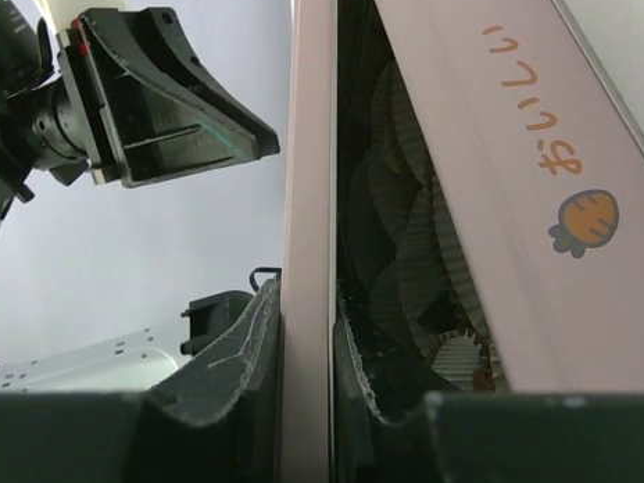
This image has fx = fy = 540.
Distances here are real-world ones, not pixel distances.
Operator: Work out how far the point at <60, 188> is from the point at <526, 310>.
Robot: around 0.752 meters
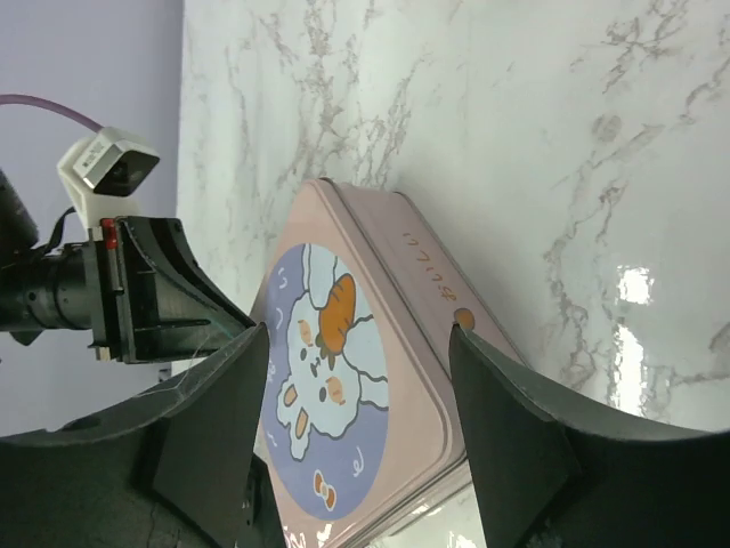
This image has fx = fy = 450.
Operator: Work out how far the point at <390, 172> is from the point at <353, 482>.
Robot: around 0.199 meters
